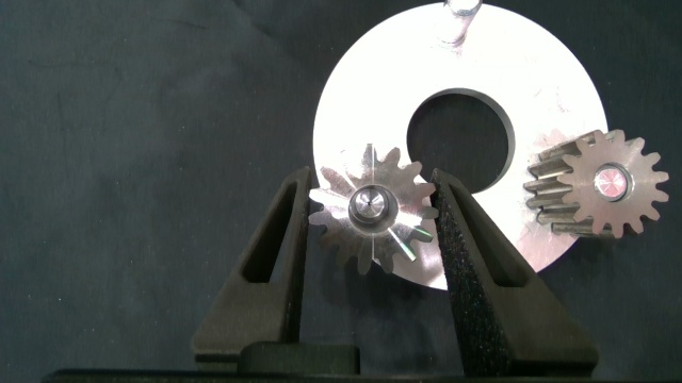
- the spot at <474, 89> depth value: 0.158m
- the disc located at <532, 73> depth value: 0.158m
- camera-to-mounted gear located at <602, 183> distance: 0.128m
- the spot at <223, 127> vs the bare pin located at <460, 16> nearer camera: the bare pin located at <460, 16>
